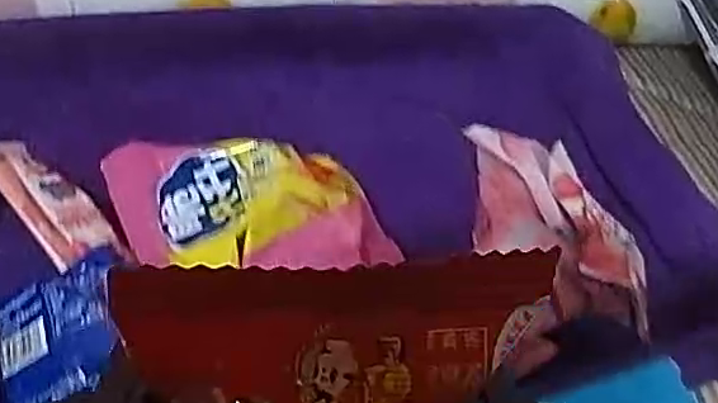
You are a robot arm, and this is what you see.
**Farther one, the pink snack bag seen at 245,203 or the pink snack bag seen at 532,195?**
The pink snack bag seen at 532,195.

